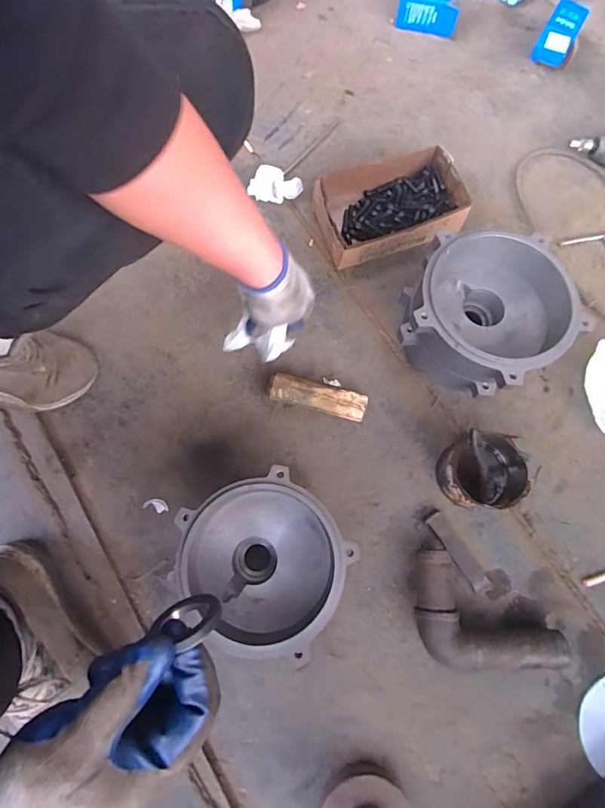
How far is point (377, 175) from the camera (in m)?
0.683
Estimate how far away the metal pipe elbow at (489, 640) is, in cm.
56.2
